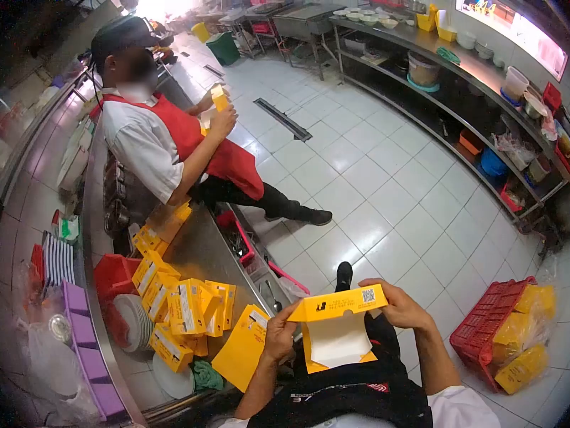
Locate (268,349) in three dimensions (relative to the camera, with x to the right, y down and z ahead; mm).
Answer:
(-35, 272, 379)

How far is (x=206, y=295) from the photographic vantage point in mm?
585

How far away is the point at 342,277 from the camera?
54.02 inches

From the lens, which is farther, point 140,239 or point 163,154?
point 140,239

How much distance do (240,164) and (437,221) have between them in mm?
1357

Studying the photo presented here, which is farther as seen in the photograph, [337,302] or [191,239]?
[191,239]

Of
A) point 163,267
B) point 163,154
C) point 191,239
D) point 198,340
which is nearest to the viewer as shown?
point 163,154

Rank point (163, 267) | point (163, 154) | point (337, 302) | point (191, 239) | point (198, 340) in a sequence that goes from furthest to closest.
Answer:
point (191, 239) > point (163, 267) > point (198, 340) > point (163, 154) > point (337, 302)

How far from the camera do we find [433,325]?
0.306 m

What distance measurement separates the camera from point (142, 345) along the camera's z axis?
54.0cm

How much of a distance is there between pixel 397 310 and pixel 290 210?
1.358 m

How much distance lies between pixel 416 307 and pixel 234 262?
23.69 inches

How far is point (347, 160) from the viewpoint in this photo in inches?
66.16

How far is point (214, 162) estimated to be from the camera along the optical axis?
809 millimetres

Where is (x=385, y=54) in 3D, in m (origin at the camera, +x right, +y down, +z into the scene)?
(0.967, -1.557, 1.543)

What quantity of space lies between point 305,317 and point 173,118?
797 millimetres

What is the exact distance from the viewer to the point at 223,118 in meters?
0.672

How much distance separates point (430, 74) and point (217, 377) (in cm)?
224.7

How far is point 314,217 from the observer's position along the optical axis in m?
1.601

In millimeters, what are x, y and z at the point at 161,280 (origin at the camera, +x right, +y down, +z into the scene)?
(-418, 221, 632)

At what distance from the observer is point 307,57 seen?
2.092 meters

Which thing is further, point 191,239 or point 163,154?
point 191,239

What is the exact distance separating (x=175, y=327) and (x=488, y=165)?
219.5cm
